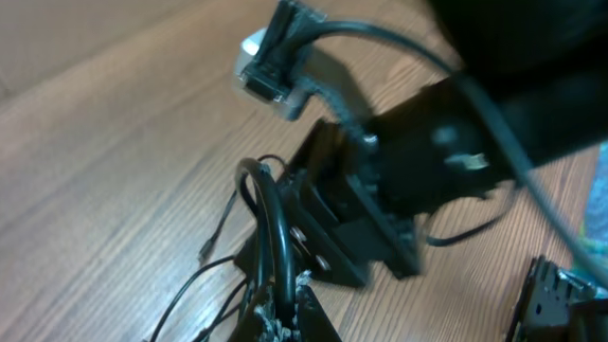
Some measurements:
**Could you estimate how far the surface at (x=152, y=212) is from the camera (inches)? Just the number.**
17.3

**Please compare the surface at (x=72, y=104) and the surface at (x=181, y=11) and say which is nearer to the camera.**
surface at (x=72, y=104)

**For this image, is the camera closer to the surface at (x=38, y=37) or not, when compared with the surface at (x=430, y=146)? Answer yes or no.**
No.

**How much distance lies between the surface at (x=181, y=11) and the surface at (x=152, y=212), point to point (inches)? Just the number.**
16.0

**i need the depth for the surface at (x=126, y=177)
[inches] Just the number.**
17.9

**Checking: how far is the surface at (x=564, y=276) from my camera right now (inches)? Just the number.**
20.4

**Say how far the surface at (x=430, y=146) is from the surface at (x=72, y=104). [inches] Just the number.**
20.5

